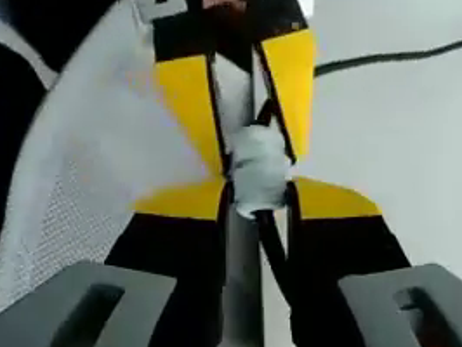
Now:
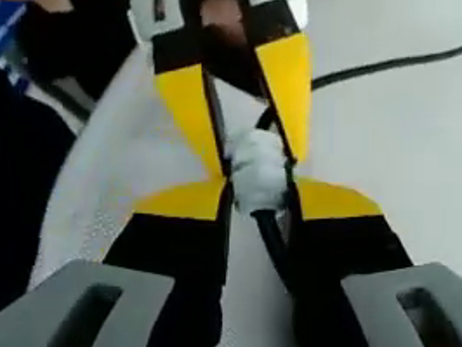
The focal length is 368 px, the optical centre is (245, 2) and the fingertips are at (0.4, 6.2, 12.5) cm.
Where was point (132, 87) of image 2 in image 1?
[110, 43]
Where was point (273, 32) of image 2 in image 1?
[280, 25]
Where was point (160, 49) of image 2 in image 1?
[161, 33]
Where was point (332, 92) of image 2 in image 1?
[322, 84]
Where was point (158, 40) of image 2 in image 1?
[159, 24]
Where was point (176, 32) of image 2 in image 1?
[178, 16]
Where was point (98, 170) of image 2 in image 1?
[72, 132]
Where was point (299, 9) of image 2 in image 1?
[306, 1]
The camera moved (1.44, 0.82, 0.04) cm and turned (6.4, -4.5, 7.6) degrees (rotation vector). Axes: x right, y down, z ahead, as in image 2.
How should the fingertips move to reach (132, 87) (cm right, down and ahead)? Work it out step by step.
In image 1: (110, 43)
Lens distortion: small
With the camera's turn undone = (110, 43) rotated by (-6.4, 4.5, -7.6) degrees = (149, 99)
Disparity in x = 149 - 132 = 17 px
Pixels from centre = 149 - 245 = -96 px
Depth = (focal length * move right - pixels from centre * move ahead) / disparity = (368 * 1.44 - (-96) * 0.04) / 17 = (529.92 - (-3.84)) / 17 = 533.76 / 17 = 31.4 cm
Right of the camera ~ -10.1 cm
Down from the camera ~ 7.6 cm
From the fingertips = (right, down, depth) - fingertips = (-10.1, 7.6, 31.4) - (0.4, 6.2, 12.5) = (-10.5, 1.4, 18.9) cm
If I closed now, would that point be between the fingertips? no
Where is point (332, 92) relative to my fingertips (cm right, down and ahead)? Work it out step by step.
In image 1: (322, 84)
Lens distortion: too large to triangulate
Depth ~ 36.3 cm
Right of the camera ~ 9.0 cm
Down from the camera ~ 9.3 cm
From the fingertips = (right, down, depth) - fingertips = (9.0, 9.3, 36.3) - (0.4, 6.2, 12.5) = (8.6, 3.1, 23.8) cm
If I closed now, would that point be between the fingertips? no
